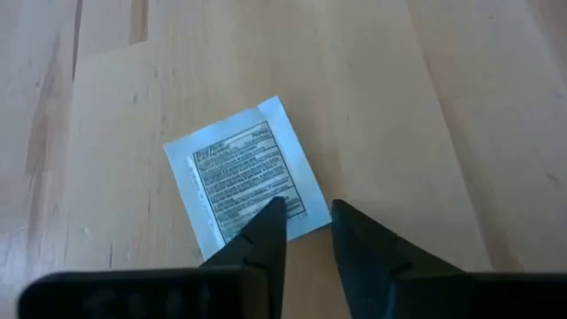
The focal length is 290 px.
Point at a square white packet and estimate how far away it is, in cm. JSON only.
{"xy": [239, 173], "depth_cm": 10.1}
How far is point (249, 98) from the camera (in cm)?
11.3
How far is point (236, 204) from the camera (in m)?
0.099
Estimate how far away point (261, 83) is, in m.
0.114
